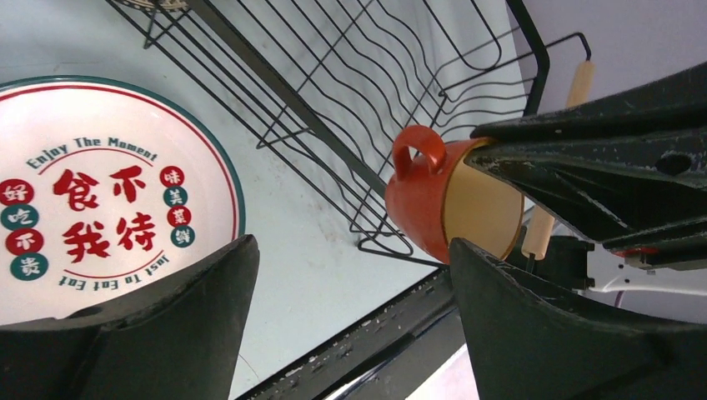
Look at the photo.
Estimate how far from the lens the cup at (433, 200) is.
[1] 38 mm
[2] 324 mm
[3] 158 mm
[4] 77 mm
[3]
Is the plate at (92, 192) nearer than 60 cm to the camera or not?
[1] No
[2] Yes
[2]
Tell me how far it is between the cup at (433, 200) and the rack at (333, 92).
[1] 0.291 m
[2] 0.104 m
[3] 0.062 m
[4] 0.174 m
[1]
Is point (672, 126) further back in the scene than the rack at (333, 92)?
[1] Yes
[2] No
[2]
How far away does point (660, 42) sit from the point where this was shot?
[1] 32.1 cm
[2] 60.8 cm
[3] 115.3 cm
[2]
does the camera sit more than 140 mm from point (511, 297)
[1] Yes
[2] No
[2]
